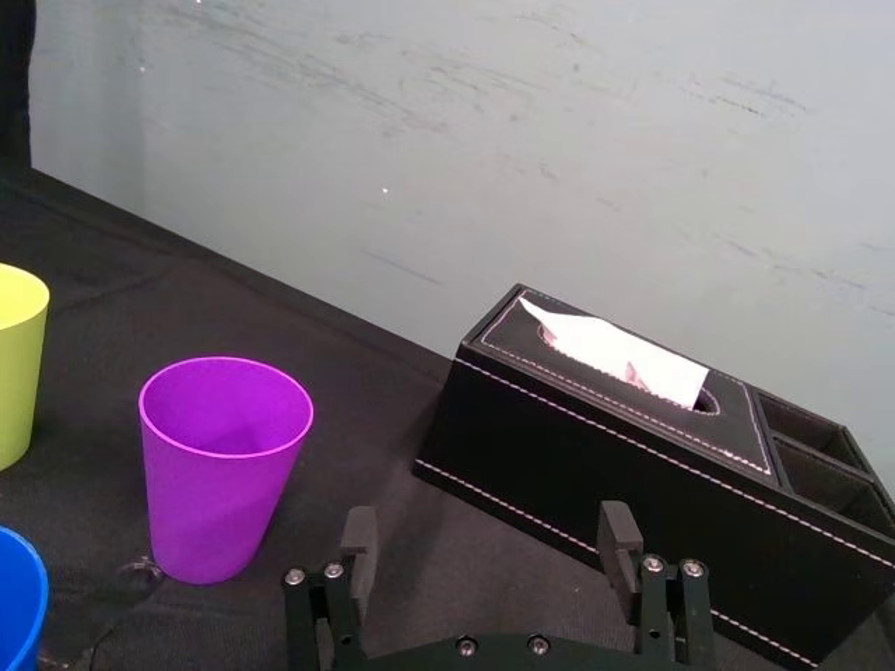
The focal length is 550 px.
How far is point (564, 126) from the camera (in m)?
0.612
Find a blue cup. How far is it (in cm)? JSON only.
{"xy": [23, 573], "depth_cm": 14.0}
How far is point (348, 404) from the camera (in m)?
0.371
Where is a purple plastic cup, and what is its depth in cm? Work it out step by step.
Location: (225, 420)
Edge pixels: (221, 357), (240, 570)
Apparent size = √((240 - 221)² + (570 - 357)²) = 214 px
Physical size ≈ 9.3 cm
Distance = focal length · physical size / apparent size = 550 · 9.3 / 214 = 23.9 cm
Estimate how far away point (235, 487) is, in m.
0.199
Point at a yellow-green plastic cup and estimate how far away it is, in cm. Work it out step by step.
Location: (23, 292)
Edge pixels: (24, 271), (24, 453)
Apparent size = 453 - 271 = 182 px
Physical size ≈ 8.6 cm
Distance = focal length · physical size / apparent size = 550 · 8.6 / 182 = 26.0 cm
